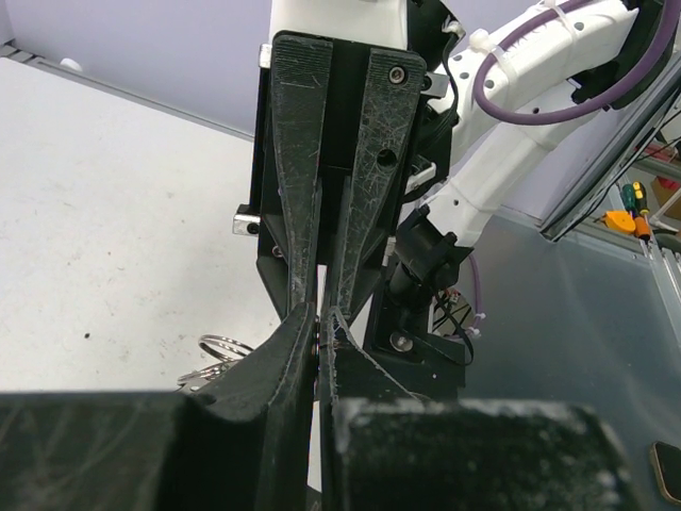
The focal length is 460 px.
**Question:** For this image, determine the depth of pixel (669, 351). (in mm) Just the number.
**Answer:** 724

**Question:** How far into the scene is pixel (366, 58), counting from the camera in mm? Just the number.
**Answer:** 181

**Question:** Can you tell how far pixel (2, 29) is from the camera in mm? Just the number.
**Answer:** 798

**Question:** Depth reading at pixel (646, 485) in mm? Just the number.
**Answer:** 556

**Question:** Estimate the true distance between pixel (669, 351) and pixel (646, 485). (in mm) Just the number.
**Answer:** 258

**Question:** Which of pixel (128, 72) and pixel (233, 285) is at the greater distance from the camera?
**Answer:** pixel (128, 72)

